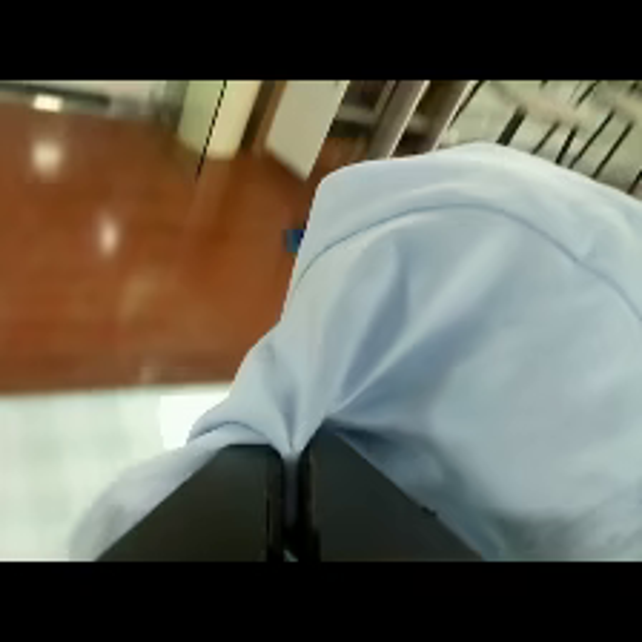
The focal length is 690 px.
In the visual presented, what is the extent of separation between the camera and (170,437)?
31.44 inches

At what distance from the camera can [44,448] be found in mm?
735

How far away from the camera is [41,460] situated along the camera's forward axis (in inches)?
28.51

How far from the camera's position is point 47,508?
68.9 centimetres

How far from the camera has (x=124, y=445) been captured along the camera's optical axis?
77.0 centimetres

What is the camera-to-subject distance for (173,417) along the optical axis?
0.819m

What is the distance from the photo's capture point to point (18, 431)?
29.11 inches

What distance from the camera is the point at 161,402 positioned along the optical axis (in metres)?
0.829

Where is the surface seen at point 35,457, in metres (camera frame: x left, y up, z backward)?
(0.277, -0.132, -0.725)

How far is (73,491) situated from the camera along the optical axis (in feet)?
2.336
